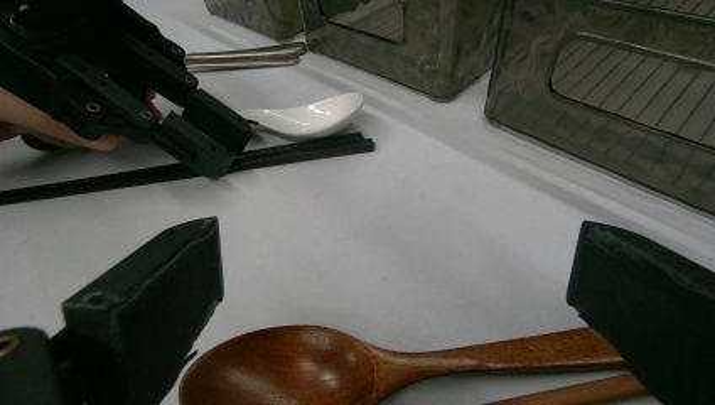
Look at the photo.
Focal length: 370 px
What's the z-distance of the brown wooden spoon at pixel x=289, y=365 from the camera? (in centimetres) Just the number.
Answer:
13.0
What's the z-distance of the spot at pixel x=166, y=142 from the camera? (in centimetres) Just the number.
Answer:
19.8
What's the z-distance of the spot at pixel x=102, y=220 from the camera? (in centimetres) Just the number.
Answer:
20.8
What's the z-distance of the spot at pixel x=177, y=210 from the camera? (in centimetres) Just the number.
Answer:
20.6
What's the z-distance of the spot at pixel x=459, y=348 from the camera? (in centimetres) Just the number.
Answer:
13.0
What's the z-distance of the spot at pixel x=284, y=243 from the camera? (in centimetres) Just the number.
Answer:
18.1
